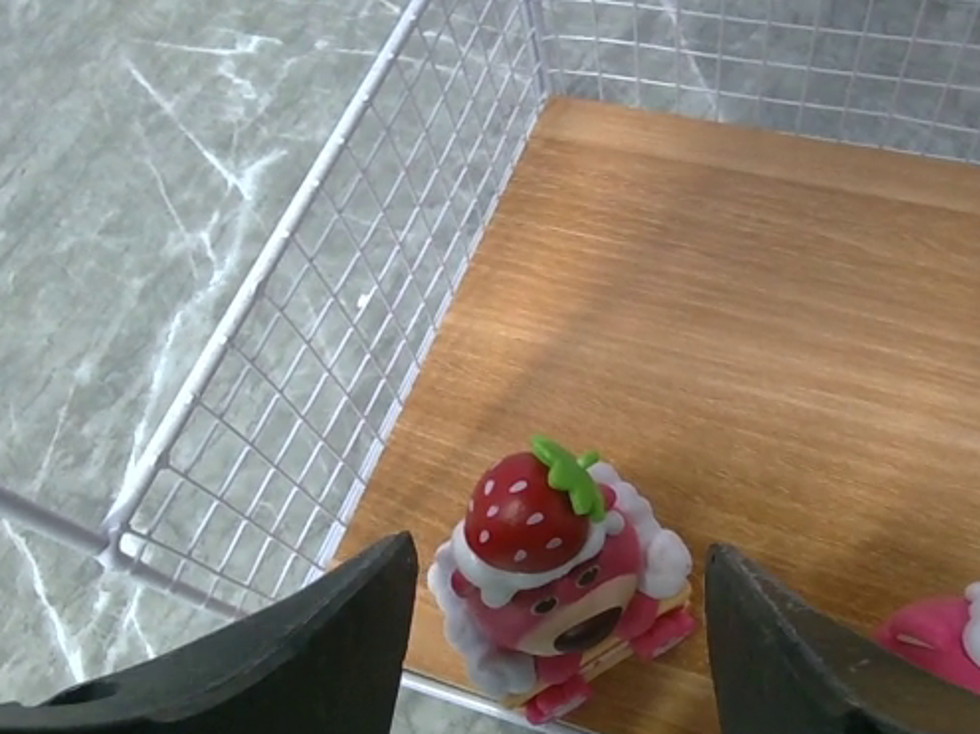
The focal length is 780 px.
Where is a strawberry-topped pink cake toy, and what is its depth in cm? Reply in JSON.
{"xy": [559, 580], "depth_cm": 14.0}
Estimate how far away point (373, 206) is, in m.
0.27
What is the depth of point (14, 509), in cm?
11.5
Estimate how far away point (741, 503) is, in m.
0.20
